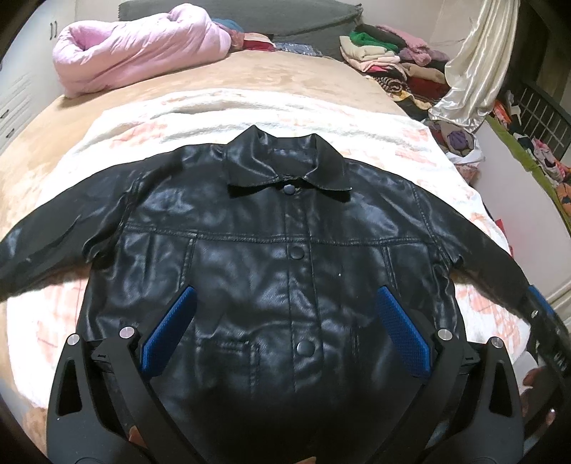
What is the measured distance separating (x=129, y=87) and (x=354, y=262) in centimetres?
94.8

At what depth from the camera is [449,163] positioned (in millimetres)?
510

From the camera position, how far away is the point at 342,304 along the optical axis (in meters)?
0.209

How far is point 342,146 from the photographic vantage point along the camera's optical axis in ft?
1.379

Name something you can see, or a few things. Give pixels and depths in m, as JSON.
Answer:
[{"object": "black leather jacket", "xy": [257, 257], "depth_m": 0.226}, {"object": "white-and-peach blanket", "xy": [150, 129], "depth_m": 0.343}]

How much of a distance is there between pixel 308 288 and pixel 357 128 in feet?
1.417

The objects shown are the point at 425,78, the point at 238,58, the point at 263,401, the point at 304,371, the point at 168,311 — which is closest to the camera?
the point at 168,311

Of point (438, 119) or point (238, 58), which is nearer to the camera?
point (238, 58)

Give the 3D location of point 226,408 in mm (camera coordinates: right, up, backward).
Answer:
(-48, -149, -128)

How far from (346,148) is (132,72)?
2.830 feet

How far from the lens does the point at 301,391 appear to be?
149 millimetres

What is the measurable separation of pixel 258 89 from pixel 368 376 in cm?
71.8

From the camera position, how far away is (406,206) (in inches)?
11.92

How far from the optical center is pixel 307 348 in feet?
0.566

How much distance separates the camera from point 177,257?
0.665 feet

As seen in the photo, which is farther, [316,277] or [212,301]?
[316,277]

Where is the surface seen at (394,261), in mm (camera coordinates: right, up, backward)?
(137, -44, -249)

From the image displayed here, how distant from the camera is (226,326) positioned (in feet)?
0.568
